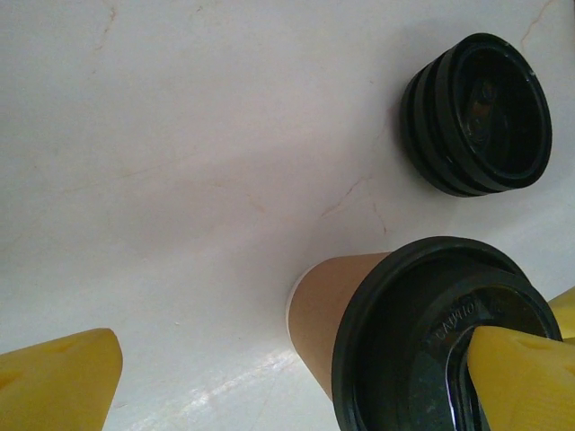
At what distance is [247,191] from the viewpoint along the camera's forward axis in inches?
7.56

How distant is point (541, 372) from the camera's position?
0.07m

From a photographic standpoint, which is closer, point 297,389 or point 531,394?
point 531,394

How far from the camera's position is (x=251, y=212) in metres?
0.19

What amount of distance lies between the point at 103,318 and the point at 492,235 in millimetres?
253

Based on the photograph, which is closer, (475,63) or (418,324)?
(418,324)

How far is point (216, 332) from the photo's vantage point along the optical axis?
0.603 feet

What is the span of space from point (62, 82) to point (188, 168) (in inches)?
2.70

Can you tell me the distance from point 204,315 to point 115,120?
10.7cm

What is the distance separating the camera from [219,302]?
0.607 feet

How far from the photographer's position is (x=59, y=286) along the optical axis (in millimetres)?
160

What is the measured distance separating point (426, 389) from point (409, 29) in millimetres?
222

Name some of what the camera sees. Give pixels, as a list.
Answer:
- takeout coffee cup (329, 310)

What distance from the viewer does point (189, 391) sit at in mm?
178

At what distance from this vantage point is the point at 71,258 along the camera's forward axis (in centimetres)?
16.2

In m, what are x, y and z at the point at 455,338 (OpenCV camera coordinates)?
(0.050, 0.037, 0.104)

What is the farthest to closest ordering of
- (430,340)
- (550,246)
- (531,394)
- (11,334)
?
(550,246)
(11,334)
(430,340)
(531,394)

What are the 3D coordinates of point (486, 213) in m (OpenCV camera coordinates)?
(0.142, -0.001, 0.251)
